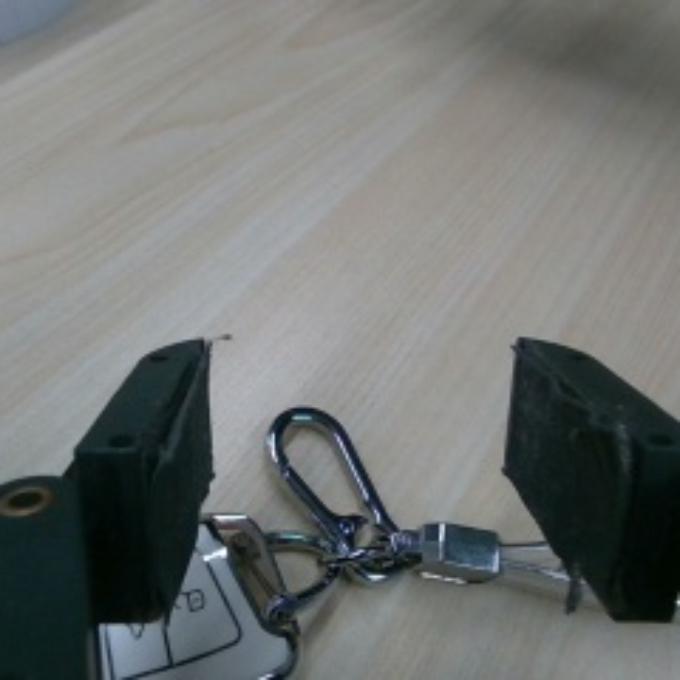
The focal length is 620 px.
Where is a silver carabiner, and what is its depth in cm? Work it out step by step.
Position in the image: (344, 528)
Endpoints: (289, 409), (384, 580)
Size in the image = √((384 - 289)² + (580 - 409)²) = 196 px
Actual size ≈ 4.6 cm
Distance = focal length · actual size / size in the image = 620 · 4.6 / 196 = 14.6 cm
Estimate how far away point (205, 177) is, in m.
0.201
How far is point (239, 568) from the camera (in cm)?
12.3
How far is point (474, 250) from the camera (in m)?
0.201
